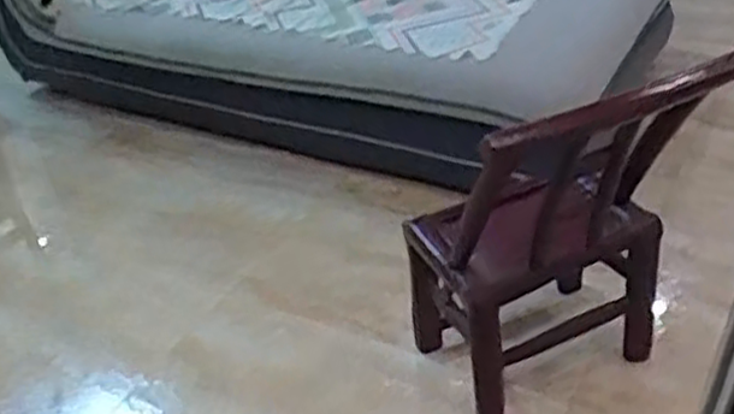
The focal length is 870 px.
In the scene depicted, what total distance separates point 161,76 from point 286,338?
996 mm

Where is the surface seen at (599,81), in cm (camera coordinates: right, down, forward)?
(56.2, -30.4, 206.0)

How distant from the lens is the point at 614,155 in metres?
1.326

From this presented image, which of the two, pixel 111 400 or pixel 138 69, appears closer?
pixel 111 400

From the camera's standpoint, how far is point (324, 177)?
219.4 centimetres

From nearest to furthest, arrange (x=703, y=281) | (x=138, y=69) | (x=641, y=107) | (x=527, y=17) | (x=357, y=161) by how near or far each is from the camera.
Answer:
(x=641, y=107) → (x=703, y=281) → (x=527, y=17) → (x=357, y=161) → (x=138, y=69)

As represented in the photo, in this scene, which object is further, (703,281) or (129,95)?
(129,95)

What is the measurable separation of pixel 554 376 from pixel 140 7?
1.468 metres

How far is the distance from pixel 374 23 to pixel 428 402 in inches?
35.44

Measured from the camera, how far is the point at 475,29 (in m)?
1.971

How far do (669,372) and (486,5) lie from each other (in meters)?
0.950

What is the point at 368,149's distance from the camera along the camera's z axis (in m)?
2.185

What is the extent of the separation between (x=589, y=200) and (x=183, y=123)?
135.3 cm

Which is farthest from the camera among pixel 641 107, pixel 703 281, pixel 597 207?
pixel 703 281

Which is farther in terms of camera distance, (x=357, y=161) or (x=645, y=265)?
(x=357, y=161)

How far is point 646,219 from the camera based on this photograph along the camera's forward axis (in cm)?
148.8

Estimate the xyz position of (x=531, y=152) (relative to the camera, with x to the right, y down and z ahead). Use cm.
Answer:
(22.1, -7.4, 115.6)

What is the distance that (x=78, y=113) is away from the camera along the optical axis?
2638 millimetres

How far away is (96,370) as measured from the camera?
1.891m

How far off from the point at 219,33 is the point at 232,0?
0.134 metres

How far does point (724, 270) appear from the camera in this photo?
1.835 metres

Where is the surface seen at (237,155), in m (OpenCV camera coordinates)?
(-0.344, -0.137, 2.339)

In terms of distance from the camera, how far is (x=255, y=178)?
7.506 ft
